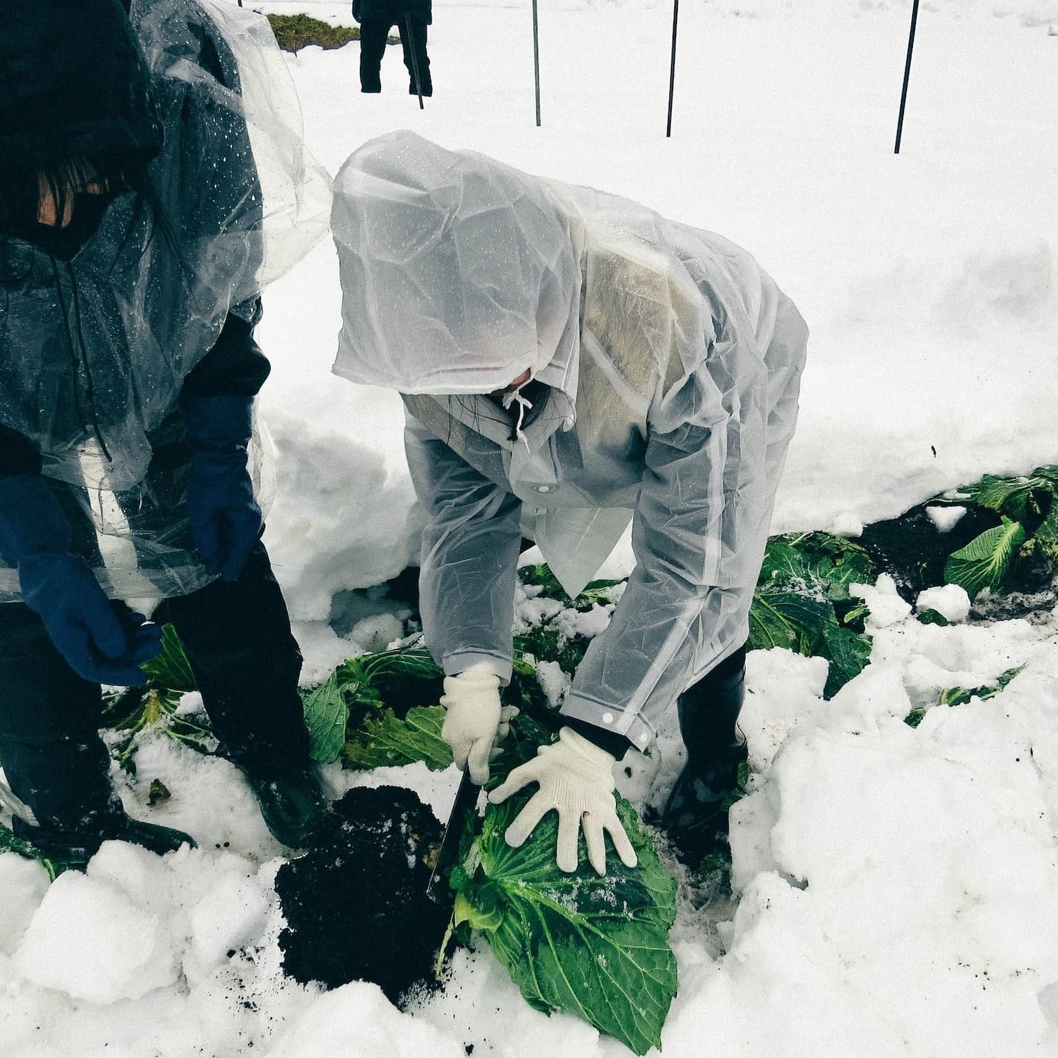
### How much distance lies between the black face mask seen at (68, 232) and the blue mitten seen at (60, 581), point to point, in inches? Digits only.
15.9

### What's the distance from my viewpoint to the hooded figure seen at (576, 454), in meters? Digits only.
1.353

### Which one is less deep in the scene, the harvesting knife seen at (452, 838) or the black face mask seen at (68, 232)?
black face mask

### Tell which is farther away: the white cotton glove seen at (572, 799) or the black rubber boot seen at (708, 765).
black rubber boot

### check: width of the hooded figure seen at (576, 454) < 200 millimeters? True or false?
False

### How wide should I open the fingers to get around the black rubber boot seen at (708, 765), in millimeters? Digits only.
96

